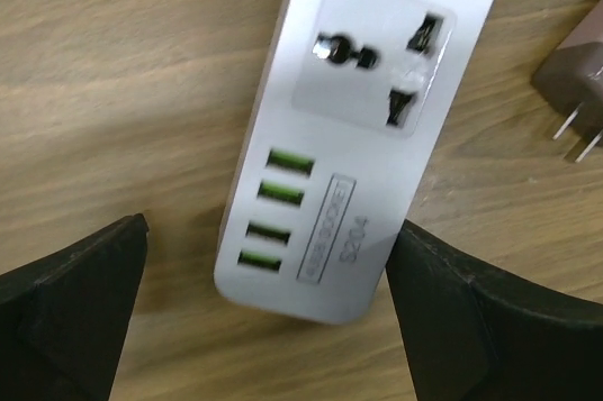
To slide the plug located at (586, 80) to the horizontal centre of the photo, which way should it move, right or left? Answer in JSON.
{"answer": "left"}
To come at the plug from its side facing the gripper, should you approach it from its right or left, in the camera's view? Answer in JSON.
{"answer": "left"}
